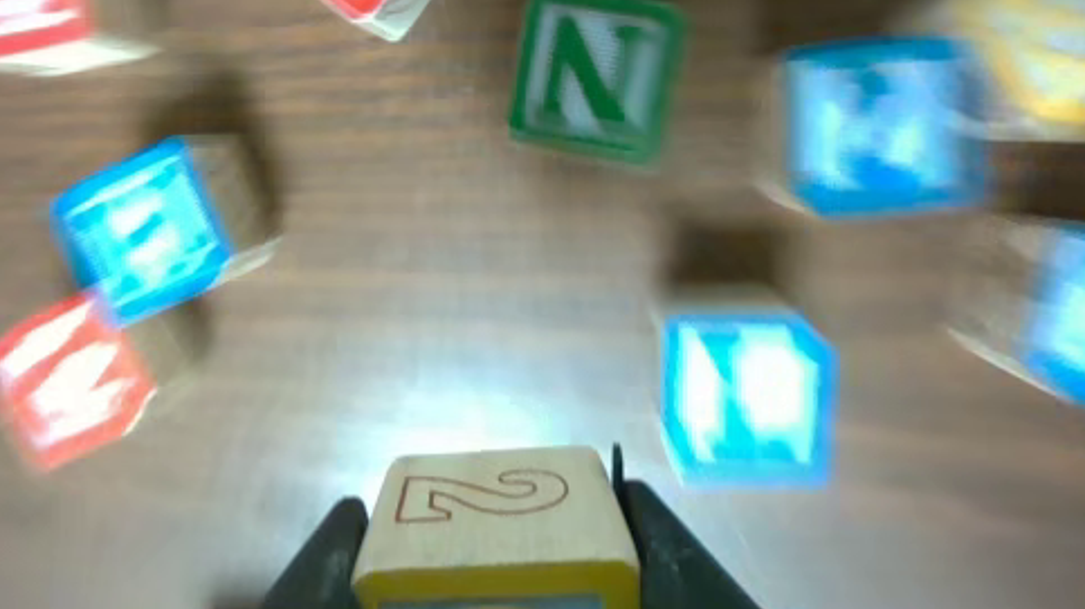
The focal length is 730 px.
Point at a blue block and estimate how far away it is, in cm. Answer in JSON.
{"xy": [149, 250], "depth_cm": 15.8}
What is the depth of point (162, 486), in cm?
20.4
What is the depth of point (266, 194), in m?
0.184
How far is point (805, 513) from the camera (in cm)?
18.3
